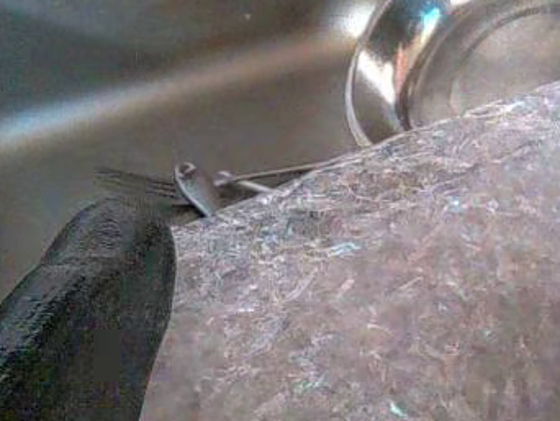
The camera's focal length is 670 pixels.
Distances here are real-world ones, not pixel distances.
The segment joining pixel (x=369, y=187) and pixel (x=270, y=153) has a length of 0.31 m.
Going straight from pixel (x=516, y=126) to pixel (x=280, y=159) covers 0.30 m.
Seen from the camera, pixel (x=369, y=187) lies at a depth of 0.12 m.
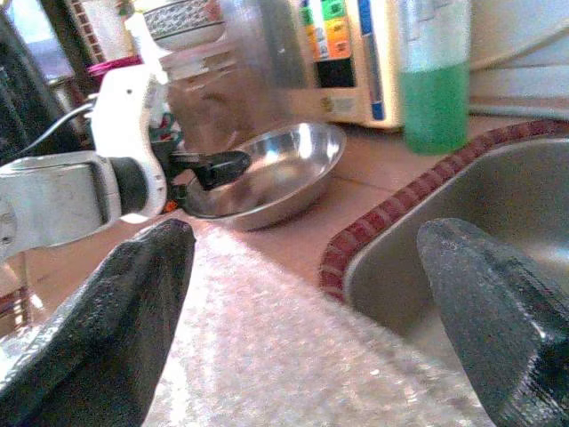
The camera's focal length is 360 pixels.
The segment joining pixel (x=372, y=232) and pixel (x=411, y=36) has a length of 0.18 m.
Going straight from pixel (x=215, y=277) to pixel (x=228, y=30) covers 0.32 m.
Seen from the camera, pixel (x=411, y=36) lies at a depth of 0.31 m.
